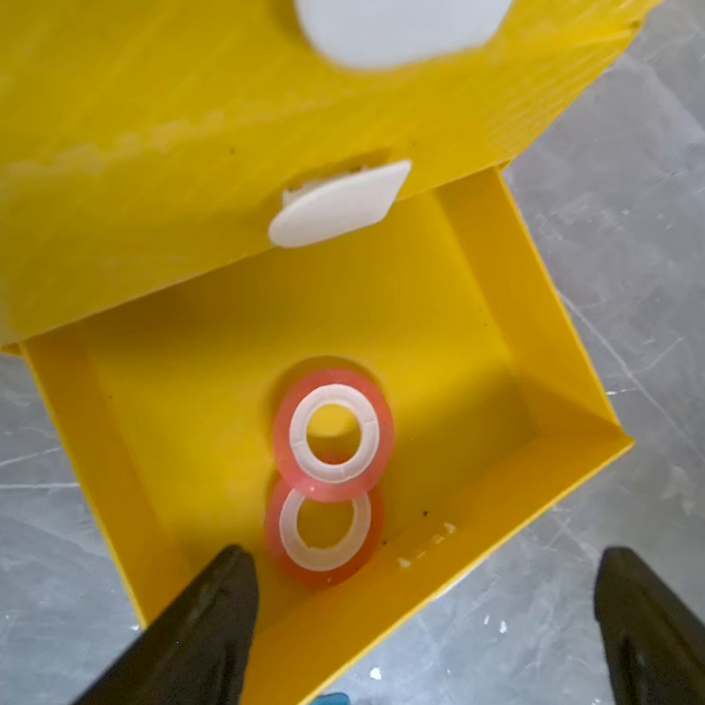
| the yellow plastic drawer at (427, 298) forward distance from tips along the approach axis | 16.8 centimetres |
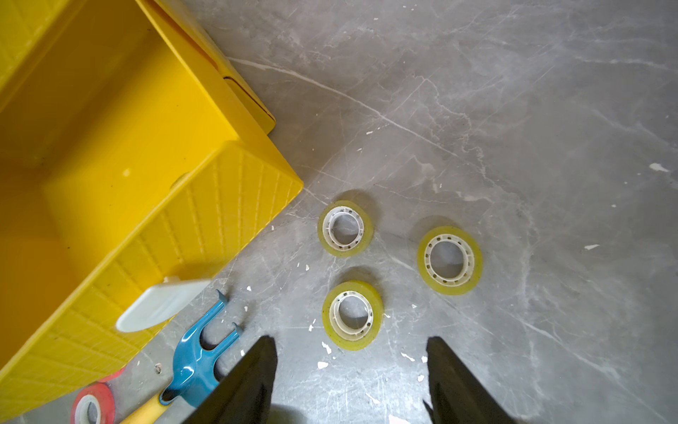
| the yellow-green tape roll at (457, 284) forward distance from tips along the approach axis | 7.2 centimetres |
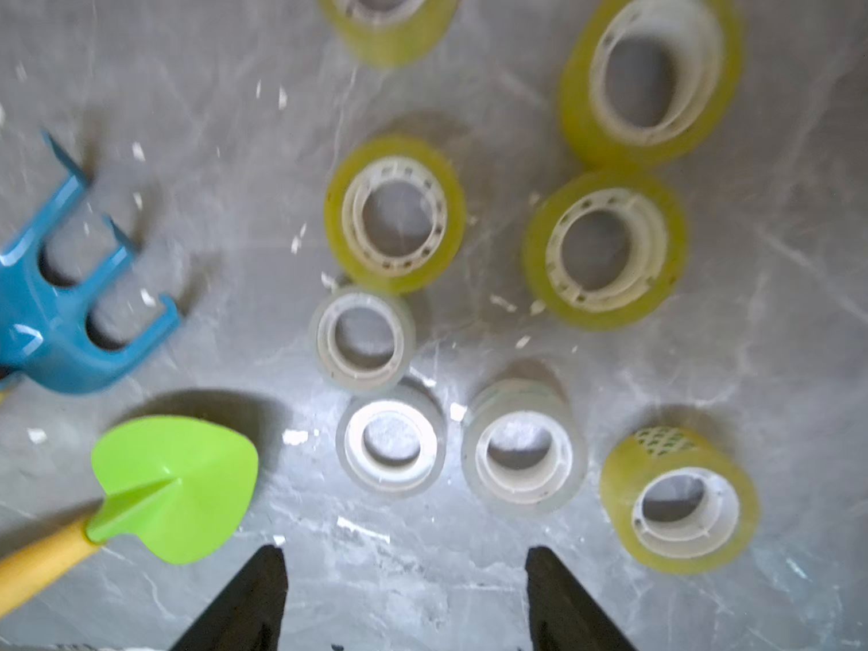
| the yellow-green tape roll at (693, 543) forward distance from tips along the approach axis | 3.8 centimetres |
